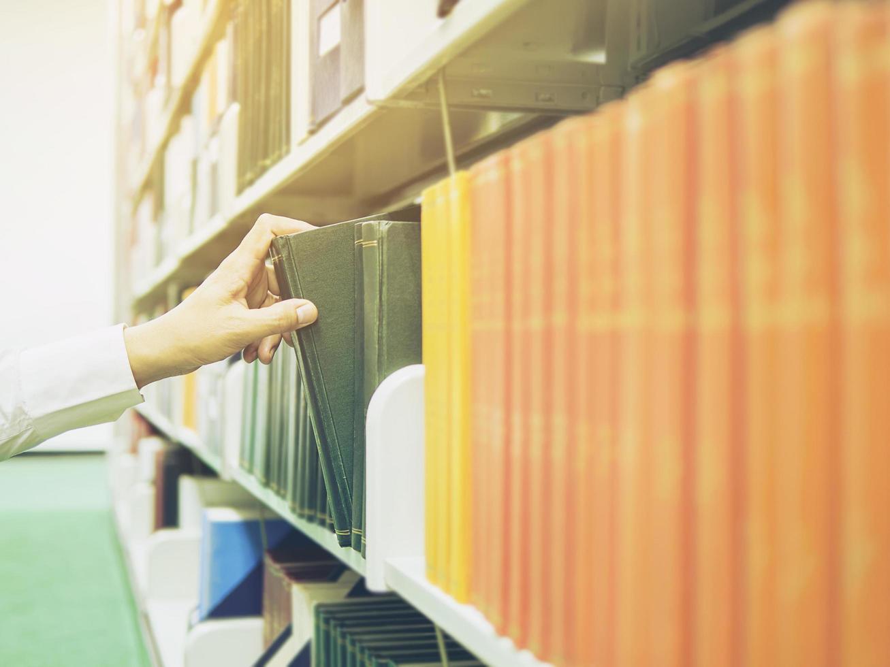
Operator: Kindly provide the distance between the yellow book at (460, 385) and the green hardcover book at (326, 348).
Robot: I get 22 centimetres.
Operator: Kindly provide the distance between the book cover at (517, 403) and the white bookend at (393, 472).
Robot: I get 19 centimetres.
Operator: Kindly provide the distance between the orange book at (538, 380) and the dark green book at (382, 327).
Robot: I get 26 centimetres.
Operator: Kindly provide the distance between point (751, 559) and point (816, 561).
Robot: I get 3 centimetres.
